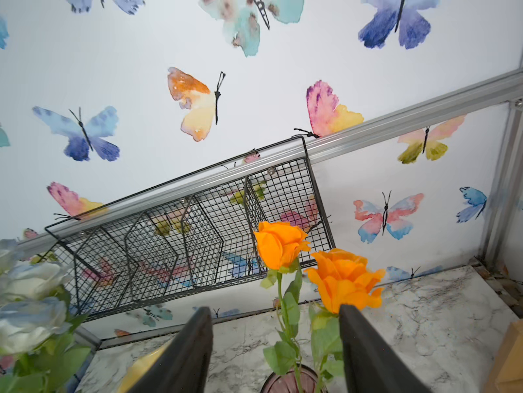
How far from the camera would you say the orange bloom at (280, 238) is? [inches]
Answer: approx. 10.3 inches
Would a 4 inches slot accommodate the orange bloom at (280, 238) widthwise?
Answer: yes
